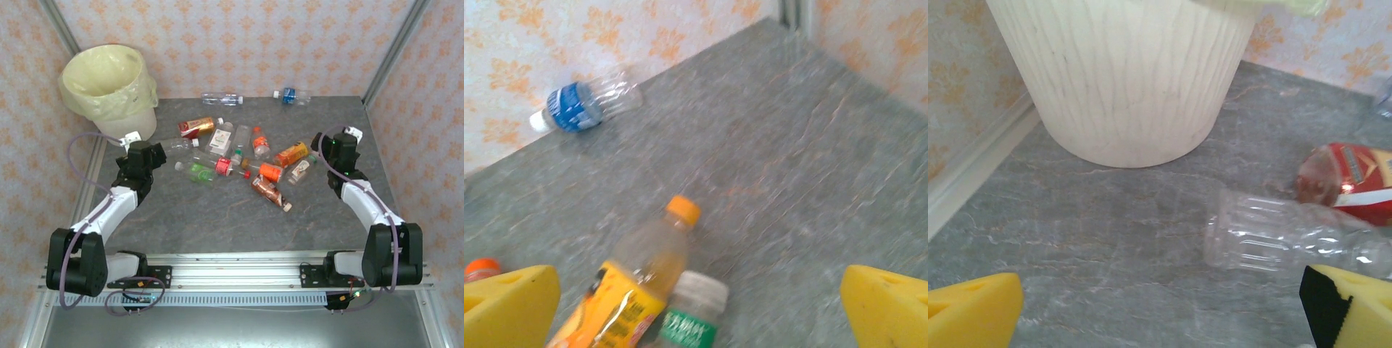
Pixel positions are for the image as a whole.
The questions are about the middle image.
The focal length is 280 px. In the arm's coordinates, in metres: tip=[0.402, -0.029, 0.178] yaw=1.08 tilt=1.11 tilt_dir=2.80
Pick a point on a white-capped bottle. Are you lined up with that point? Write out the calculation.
White-capped bottle: at (692, 311)
Where the gripper would land if lowered vertically: (761, 336)
Offset right in the picture: about -0.040 m
Offset up in the picture: about 0.011 m
Picture right, in the arm's axes = (cos(yaw), sin(yaw)) = (cos(1.08), sin(1.08)) = (0.471, 0.882)
Picture up, in the arm's axes = (-sin(yaw), cos(yaw)) = (-0.882, 0.471)
Move = offset right * picture right + offset up * picture up = -0.040 * (0.471, 0.882) + 0.011 * (-0.882, 0.471) = (-0.029, -0.030) m
New position = tip + move = (0.402, -0.029) + (-0.029, -0.030) = (0.373, -0.059) m
Distance to move = sqrt((-0.029)^2 + (-0.030)^2) = 0.042 m
Lined up (within 0.02 m)? 0.042 >= 0.02, so no
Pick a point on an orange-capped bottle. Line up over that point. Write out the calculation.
Orange-capped bottle: at (642, 279)
Where the gripper would land if lowered vertically: (761, 336)
Offset right in the picture: about -0.079 m
Offset up in the picture: about 0.036 m
Picture right, in the arm's axes = (cos(yaw), sin(yaw)) = (cos(1.08), sin(1.08)) = (0.471, 0.882)
Picture up, in the arm's axes = (-sin(yaw), cos(yaw)) = (-0.882, 0.471)
Move = offset right * picture right + offset up * picture up = -0.079 * (0.471, 0.882) + 0.036 * (-0.882, 0.471) = (-0.069, -0.053) m
New position = tip + move = (0.402, -0.029) + (-0.069, -0.053) = (0.333, -0.082) m
Distance to move = sqrt((-0.069)^2 + (-0.053)^2) = 0.087 m
Lined up to begin with (within 0.02 m)? 0.087 >= 0.02, so no
